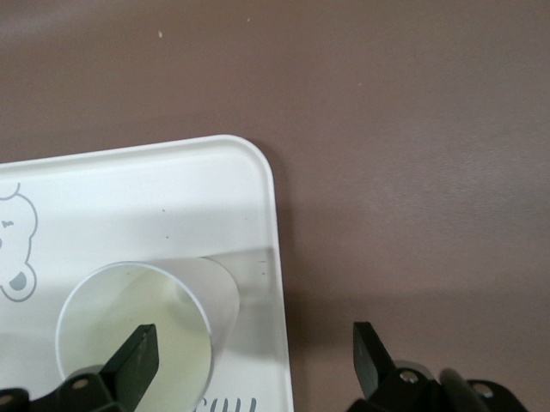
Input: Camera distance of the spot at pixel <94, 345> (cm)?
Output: Its depth is about 17.0cm.
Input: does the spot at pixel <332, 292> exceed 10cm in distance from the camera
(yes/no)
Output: yes
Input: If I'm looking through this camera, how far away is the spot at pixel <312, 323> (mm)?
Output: 219mm or so.
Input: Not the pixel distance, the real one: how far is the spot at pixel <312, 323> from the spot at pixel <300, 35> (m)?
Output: I get 0.192m.
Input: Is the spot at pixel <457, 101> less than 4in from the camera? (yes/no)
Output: no
